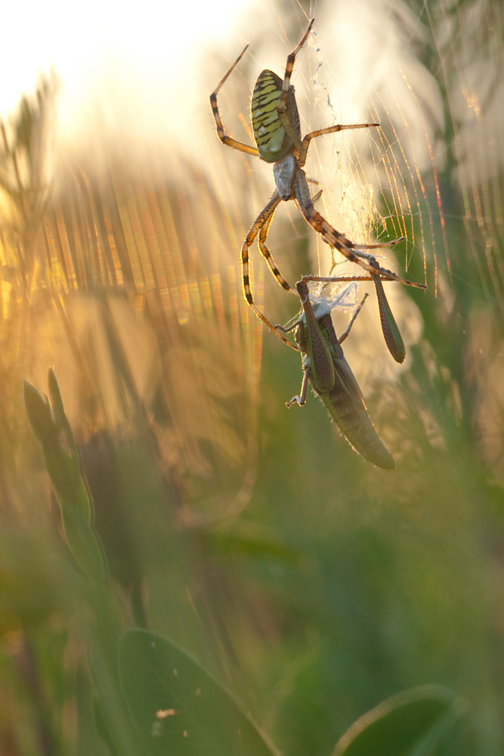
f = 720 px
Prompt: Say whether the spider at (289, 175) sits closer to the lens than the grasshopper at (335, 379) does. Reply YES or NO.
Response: NO

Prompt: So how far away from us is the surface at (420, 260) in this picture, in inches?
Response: about 5.2 inches

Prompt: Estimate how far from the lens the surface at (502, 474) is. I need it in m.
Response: about 0.140 meters

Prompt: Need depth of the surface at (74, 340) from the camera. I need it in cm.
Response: about 10.4 centimeters

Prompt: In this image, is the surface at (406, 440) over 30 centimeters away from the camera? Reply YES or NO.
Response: NO

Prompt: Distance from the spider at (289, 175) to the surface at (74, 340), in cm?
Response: about 4.1 centimeters

